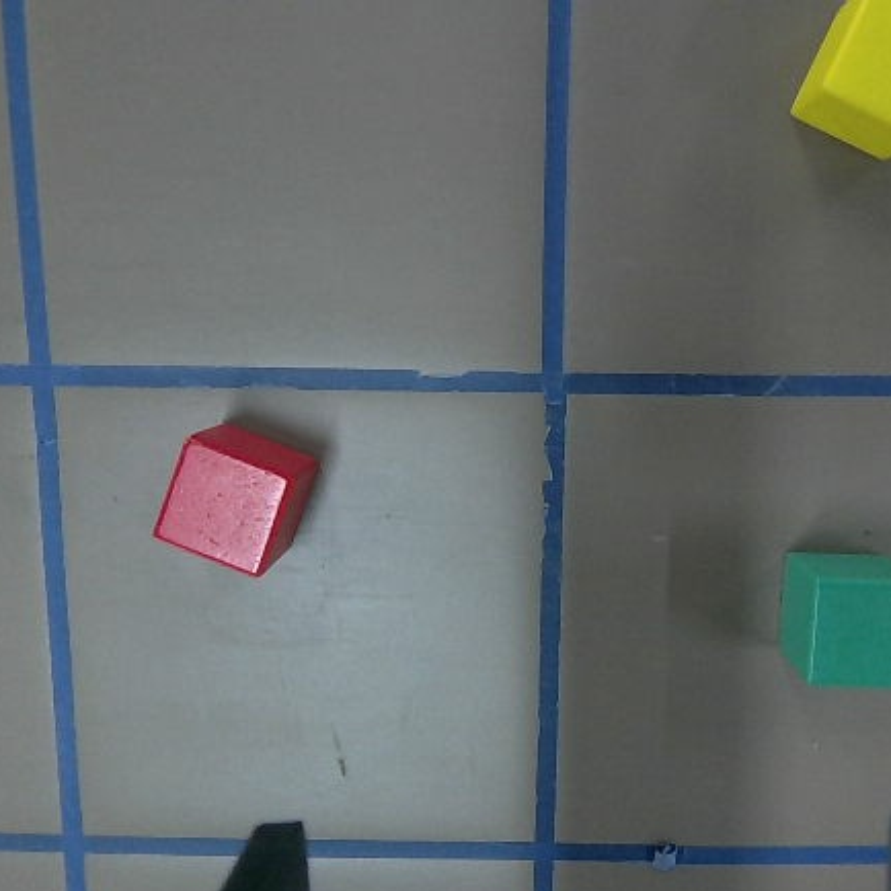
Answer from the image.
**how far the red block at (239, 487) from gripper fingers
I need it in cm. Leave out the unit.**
28.8

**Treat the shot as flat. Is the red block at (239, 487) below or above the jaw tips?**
above

